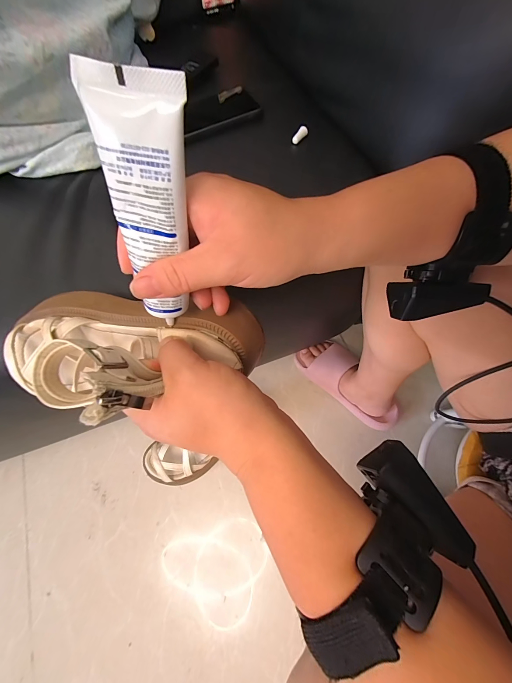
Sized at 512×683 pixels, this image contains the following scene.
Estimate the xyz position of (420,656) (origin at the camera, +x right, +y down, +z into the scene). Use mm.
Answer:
(68, 131, 116)

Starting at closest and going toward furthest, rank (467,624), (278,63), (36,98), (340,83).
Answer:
(467,624) → (36,98) → (340,83) → (278,63)

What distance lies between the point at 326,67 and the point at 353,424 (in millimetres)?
604

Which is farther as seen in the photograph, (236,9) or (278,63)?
(236,9)

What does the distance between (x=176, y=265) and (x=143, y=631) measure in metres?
0.70

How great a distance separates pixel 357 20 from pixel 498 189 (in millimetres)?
294

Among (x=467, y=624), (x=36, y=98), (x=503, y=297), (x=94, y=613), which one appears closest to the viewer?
(x=467, y=624)

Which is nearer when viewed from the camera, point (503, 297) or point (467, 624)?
point (467, 624)

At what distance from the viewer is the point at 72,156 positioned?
1.149 feet

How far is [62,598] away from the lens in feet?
1.75

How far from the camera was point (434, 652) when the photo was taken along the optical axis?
0.383ft

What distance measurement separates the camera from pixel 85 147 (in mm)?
352

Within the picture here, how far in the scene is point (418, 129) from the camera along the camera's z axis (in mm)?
293

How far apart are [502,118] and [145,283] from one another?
13.38 inches

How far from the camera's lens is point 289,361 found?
66.3cm

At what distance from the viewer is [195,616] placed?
520mm

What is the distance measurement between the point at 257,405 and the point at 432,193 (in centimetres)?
15.5

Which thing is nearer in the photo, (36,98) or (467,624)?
(467,624)

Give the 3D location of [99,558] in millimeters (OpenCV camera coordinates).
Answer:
(-311, 431, 556)

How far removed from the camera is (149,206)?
0.14 metres

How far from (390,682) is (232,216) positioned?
21.8cm

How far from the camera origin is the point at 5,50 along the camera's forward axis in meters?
0.27

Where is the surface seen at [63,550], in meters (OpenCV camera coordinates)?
(-0.388, 0.421, 0.563)
